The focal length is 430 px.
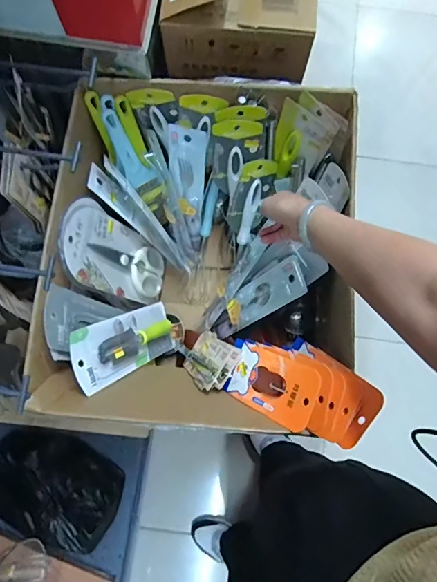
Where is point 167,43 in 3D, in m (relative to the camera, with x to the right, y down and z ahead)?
(-0.073, -0.356, 0.617)

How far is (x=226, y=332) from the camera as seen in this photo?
2.537 ft

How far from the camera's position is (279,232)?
64.2 centimetres

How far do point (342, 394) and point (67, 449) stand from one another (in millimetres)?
748

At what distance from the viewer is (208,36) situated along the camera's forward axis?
60.4cm

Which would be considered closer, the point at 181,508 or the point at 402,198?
the point at 181,508

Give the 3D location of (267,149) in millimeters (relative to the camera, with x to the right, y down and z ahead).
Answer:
(79, -226, 687)

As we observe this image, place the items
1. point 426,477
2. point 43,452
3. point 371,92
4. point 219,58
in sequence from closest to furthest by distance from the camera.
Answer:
point 426,477 → point 219,58 → point 43,452 → point 371,92

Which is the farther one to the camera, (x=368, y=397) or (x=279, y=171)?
(x=279, y=171)

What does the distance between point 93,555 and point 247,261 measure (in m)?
0.80

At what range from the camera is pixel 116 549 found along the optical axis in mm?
1023

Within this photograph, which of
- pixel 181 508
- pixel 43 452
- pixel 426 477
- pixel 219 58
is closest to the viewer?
pixel 426 477

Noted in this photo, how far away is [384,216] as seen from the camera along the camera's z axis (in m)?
1.52

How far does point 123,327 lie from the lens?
68.2cm

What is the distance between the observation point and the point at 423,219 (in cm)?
146.0

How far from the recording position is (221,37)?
0.60 meters

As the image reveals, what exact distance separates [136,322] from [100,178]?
0.24 m

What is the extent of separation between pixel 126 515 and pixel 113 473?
4.35 inches

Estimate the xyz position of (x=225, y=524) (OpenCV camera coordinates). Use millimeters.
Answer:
(19, 612, 1125)

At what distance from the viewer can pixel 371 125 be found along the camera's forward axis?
1471mm

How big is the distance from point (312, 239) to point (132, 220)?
34.5 cm

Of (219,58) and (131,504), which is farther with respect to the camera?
(131,504)

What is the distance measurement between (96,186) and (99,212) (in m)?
0.05
